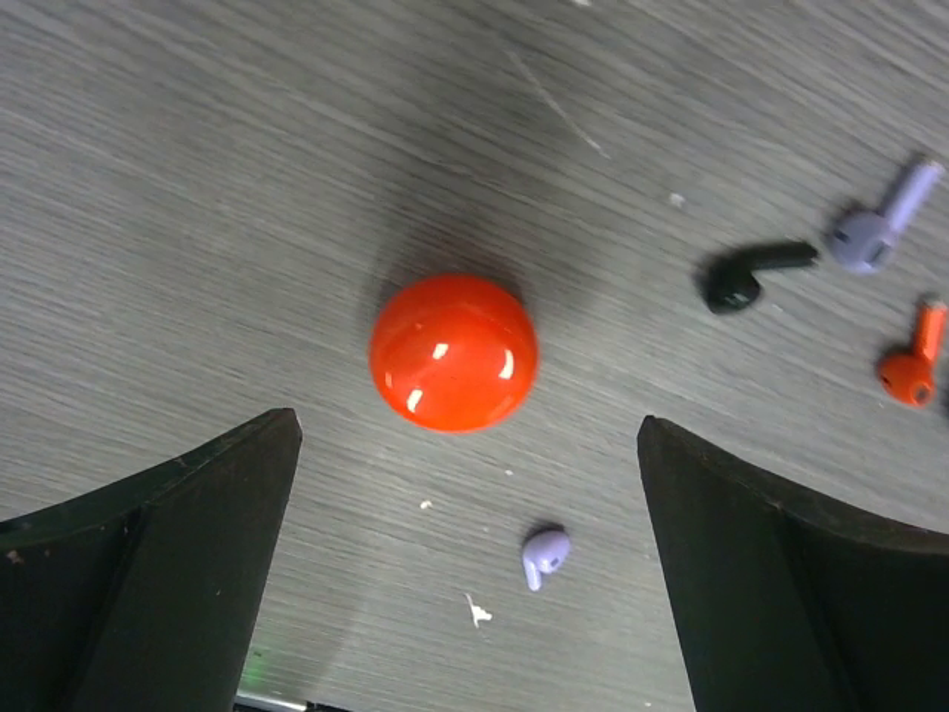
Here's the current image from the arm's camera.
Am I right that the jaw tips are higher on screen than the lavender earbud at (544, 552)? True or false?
True.
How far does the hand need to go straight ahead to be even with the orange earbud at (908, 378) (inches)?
Approx. 1.0 in.
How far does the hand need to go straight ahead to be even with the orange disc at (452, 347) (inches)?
Approx. 0.8 in.
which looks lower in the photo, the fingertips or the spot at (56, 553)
The spot at (56, 553) is lower in the photo.
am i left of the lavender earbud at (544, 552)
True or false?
true
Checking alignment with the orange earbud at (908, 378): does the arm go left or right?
That's right.
